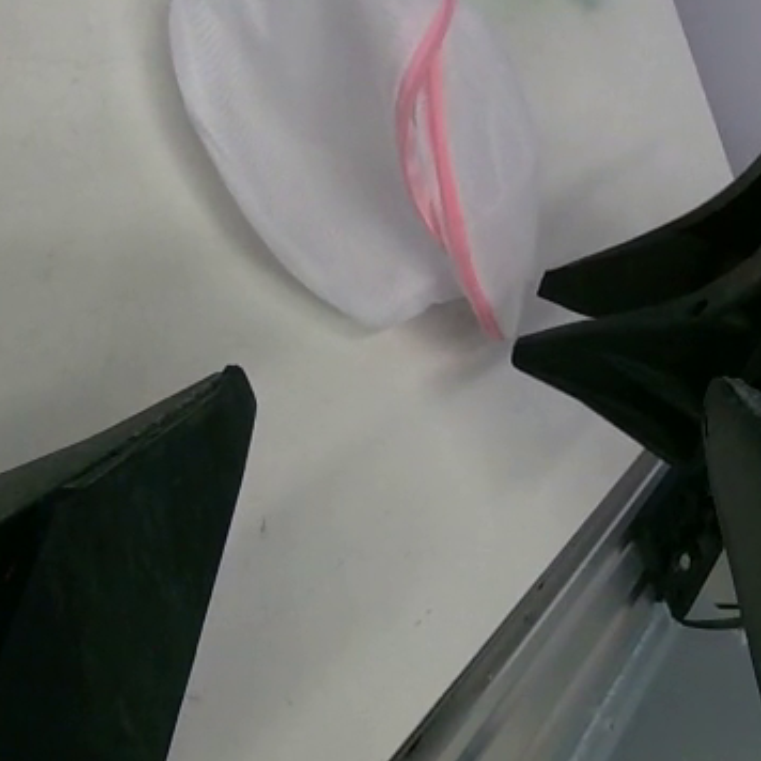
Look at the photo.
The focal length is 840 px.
[request] Compute the lateral displacement of the bag at (355, 103) from the center of the fingertips. Round it.
[reply] 6 cm to the left, more or less.
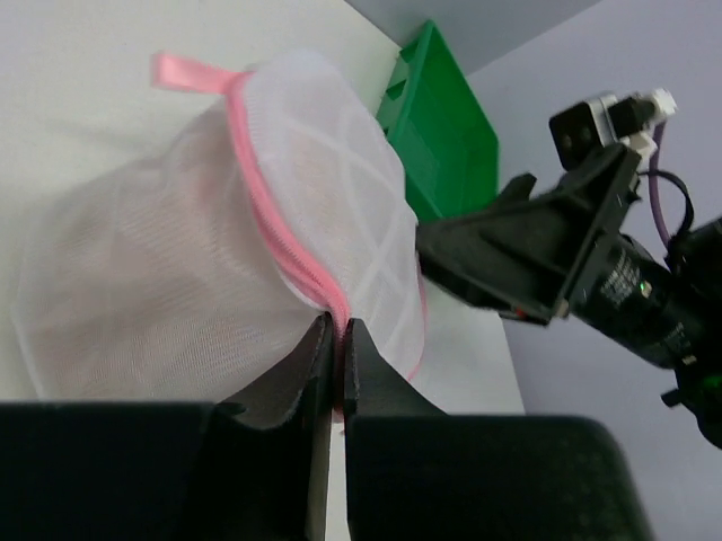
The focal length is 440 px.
[request] Compute the lateral displacement of the laundry bag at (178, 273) from the center of the fingertips. Round it.
[reply] 6 cm to the left, more or less.
